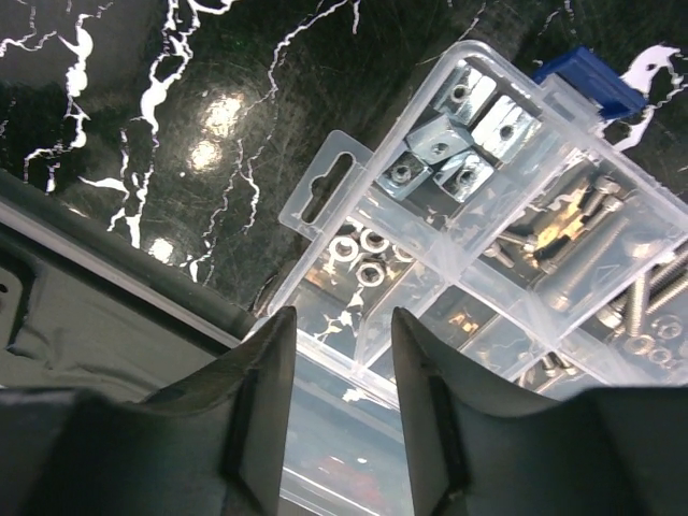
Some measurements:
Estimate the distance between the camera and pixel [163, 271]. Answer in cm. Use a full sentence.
The distance from the camera to pixel [163, 271] comes out to 22.6 centimeters.
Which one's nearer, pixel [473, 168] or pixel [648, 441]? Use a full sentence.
Looking at pixel [473, 168] and pixel [648, 441], the camera sits closer to pixel [648, 441].
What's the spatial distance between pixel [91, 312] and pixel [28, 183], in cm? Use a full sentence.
The 3D distance between pixel [91, 312] and pixel [28, 183] comes to 7.7 centimeters.
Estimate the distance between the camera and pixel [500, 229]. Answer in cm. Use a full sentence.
Pixel [500, 229] sits 14.5 centimeters from the camera.
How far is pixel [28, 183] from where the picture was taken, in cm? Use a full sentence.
The distance between the lens and pixel [28, 183] is 20.7 centimeters.
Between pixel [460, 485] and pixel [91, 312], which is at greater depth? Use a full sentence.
Between pixel [460, 485] and pixel [91, 312], the object deeper in the scene is pixel [91, 312].
